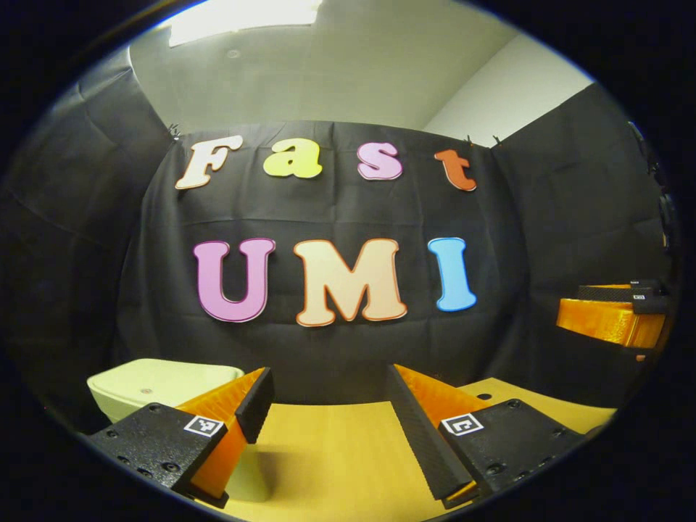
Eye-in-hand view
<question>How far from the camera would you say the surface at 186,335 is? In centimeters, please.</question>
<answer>61.3 centimeters</answer>
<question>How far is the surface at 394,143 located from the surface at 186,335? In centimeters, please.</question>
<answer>117.7 centimeters</answer>
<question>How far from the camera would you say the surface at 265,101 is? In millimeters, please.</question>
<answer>1550 millimeters</answer>
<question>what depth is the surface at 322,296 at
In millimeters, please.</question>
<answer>681 millimeters</answer>
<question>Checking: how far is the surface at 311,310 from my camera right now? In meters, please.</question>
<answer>0.669 meters</answer>
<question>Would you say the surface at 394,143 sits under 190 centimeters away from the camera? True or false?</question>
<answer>true</answer>
